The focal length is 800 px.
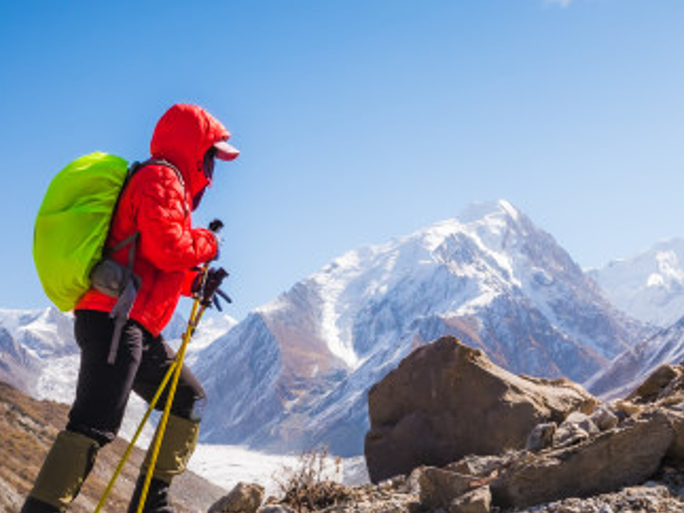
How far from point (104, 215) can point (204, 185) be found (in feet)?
3.51

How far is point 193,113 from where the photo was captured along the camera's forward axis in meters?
7.36

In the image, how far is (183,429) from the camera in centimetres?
786

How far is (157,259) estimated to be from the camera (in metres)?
6.85

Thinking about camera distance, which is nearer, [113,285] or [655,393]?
[113,285]

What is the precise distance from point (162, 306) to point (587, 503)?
3900 mm

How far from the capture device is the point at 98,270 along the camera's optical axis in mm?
6706

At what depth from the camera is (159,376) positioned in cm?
763

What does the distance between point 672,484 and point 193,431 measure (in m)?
4.48

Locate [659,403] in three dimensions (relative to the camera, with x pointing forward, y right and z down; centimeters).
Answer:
(799, 328, 151)

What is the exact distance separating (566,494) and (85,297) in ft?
13.5

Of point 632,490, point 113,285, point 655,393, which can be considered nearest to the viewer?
point 632,490

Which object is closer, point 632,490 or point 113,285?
point 632,490

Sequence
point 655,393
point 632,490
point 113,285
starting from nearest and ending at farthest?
point 632,490, point 113,285, point 655,393

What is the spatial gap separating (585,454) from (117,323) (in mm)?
3820

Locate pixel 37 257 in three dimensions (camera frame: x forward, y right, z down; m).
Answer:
(6.90, -2.42, -0.01)

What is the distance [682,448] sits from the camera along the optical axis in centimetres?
602

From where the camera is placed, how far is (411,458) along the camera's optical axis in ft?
35.7

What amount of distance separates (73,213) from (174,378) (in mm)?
1876

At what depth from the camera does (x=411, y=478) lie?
8.56m

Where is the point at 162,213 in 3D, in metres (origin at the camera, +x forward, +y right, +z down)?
(6.73, -1.42, -0.37)

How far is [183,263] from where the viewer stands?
22.9ft
